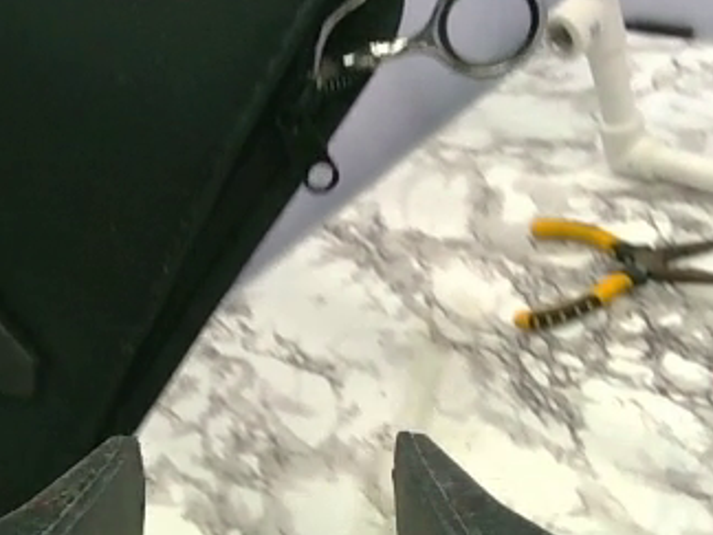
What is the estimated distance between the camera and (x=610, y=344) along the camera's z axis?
60.0 centimetres

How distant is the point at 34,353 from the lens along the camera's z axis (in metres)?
0.237

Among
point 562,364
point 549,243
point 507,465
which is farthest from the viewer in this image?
point 549,243

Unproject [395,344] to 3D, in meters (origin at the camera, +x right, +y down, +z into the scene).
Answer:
(0.029, 0.061, 0.676)

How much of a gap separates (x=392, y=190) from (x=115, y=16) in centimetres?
63.7

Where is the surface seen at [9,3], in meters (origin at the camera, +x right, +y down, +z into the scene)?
(-0.087, -0.066, 0.217)

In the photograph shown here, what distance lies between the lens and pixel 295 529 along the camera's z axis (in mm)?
572

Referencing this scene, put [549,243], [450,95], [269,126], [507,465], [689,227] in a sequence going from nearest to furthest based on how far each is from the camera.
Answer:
[269,126]
[507,465]
[689,227]
[549,243]
[450,95]

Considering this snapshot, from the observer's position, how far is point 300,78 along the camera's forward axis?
211 millimetres

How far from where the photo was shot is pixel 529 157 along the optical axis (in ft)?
2.625

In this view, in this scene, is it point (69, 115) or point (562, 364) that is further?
point (562, 364)

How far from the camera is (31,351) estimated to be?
9.35 inches

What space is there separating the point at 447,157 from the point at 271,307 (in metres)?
0.228

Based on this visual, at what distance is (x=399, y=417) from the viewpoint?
0.617m

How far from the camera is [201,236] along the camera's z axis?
8.80 inches

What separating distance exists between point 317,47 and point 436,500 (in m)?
0.133

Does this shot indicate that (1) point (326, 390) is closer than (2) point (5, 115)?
No

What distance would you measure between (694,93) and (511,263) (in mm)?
243

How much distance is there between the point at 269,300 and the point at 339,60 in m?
0.574

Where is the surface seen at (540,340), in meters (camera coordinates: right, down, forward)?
(0.131, 0.053, 0.626)

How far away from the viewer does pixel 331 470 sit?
0.603 meters

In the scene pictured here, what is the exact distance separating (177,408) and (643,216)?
40.4 centimetres
